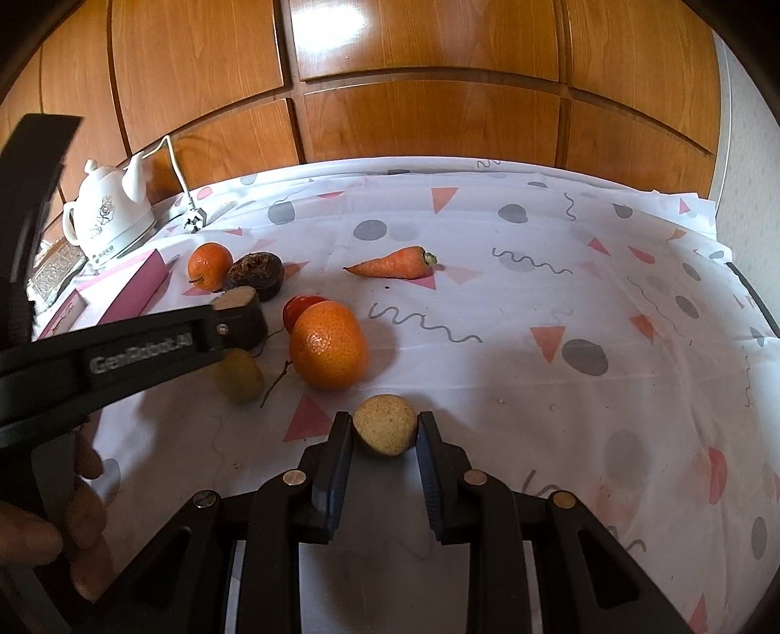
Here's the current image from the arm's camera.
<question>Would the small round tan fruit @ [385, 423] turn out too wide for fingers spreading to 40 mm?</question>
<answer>No</answer>
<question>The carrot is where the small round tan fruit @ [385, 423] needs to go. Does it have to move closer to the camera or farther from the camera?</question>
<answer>Farther</answer>
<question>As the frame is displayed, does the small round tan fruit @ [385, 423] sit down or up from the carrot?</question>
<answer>Down</answer>
